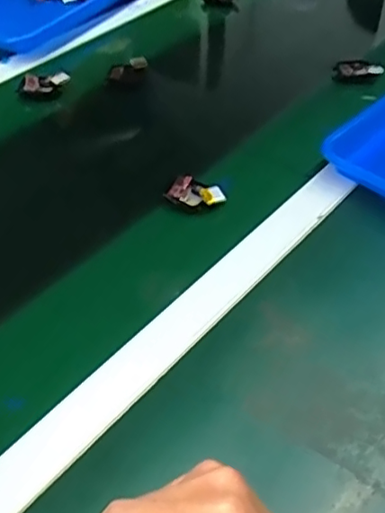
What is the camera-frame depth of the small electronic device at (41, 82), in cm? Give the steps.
Opposite edges: (19, 86), (68, 82)
Real size parallel to the image plane ≈ 6.0 cm
Apparent size = √((68 - 19)² + (86 - 82)²) = 49 px
Focal length ≈ 580 px
Depth = focal length × real size / apparent size = 580 × 6.0 / 49 = 71.0 cm
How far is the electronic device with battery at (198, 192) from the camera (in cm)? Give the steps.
Opposite edges: (170, 184), (224, 203)
Real size parallel to the image plane ≈ 5.5 cm
Apparent size = √((224 - 170)² + (203 - 184)²) = 57 px
Depth = focal length × real size / apparent size = 580 × 5.5 / 57 = 56.0 cm
